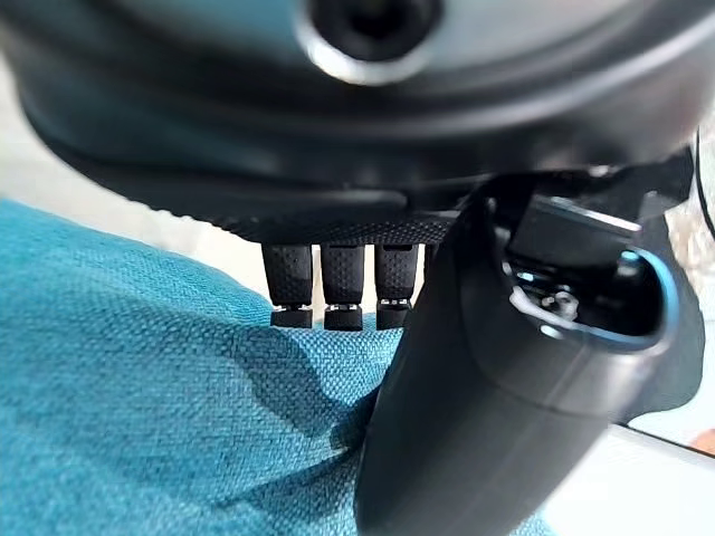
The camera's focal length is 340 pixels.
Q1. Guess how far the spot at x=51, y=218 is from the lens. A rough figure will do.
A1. Approximately 14 centimeters

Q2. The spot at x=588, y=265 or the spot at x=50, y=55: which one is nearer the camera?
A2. The spot at x=50, y=55

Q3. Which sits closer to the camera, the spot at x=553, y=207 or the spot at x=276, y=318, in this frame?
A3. The spot at x=553, y=207

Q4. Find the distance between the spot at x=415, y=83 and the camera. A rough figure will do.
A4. Approximately 5 centimeters

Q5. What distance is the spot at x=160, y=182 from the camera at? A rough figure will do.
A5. Approximately 7 centimeters

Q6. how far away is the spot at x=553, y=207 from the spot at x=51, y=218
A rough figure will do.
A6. Approximately 19 centimeters

